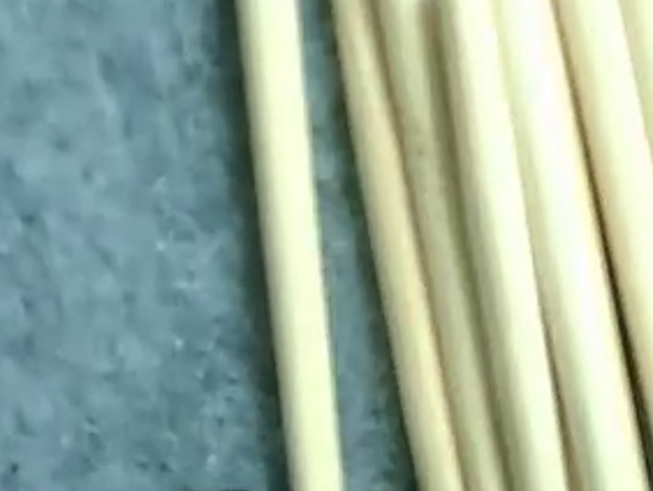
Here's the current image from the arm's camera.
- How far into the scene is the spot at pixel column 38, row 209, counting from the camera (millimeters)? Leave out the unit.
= 106
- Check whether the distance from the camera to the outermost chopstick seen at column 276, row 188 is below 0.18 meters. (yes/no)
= Yes.
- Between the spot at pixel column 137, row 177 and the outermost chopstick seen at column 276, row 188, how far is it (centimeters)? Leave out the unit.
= 1.4
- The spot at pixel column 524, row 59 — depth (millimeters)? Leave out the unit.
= 98
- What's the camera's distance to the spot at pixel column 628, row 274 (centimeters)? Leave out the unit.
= 10.4
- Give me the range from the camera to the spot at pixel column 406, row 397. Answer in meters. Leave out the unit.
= 0.108
